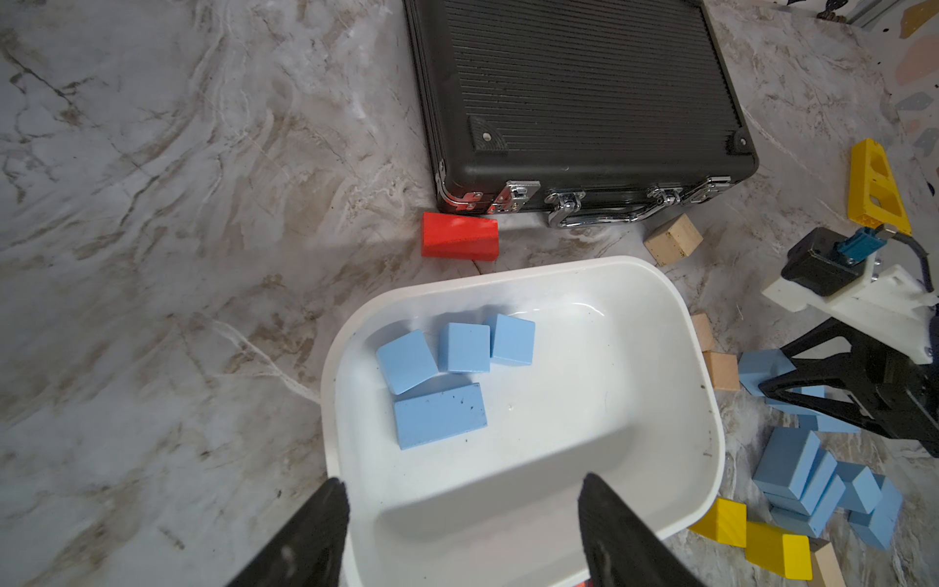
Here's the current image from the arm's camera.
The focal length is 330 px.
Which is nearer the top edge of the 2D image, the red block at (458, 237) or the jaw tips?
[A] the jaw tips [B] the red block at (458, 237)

B

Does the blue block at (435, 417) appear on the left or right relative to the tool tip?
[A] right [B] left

B

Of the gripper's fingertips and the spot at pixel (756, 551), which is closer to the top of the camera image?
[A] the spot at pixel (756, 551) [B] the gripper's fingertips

B

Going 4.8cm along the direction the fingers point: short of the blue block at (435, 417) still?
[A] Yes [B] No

A

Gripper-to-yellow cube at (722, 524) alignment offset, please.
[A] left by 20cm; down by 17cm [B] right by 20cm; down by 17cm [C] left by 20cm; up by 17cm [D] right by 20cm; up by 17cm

B

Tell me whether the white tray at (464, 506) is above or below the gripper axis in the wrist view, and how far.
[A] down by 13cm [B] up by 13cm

A

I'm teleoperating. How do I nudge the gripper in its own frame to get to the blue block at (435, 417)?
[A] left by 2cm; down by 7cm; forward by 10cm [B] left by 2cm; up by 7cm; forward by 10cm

A

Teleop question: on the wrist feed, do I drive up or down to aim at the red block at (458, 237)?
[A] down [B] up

B

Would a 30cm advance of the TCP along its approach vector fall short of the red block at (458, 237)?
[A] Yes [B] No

B

